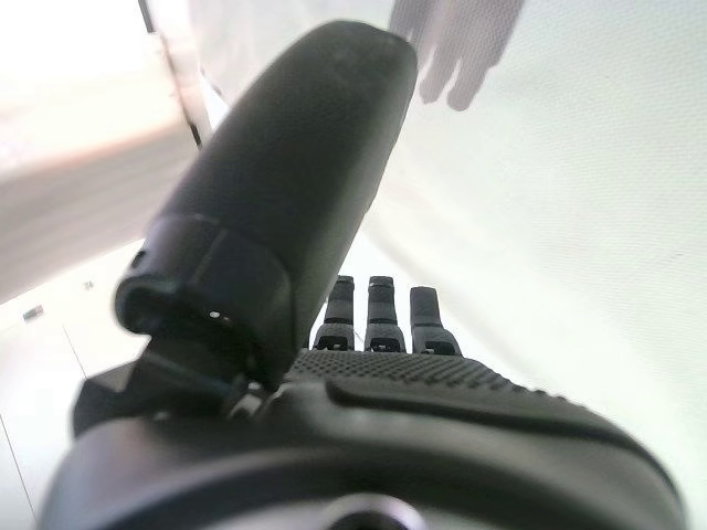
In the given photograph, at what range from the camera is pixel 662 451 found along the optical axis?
31.1cm

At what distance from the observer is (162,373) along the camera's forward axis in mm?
51

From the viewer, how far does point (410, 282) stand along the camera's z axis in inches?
19.85

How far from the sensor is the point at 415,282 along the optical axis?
0.492 m
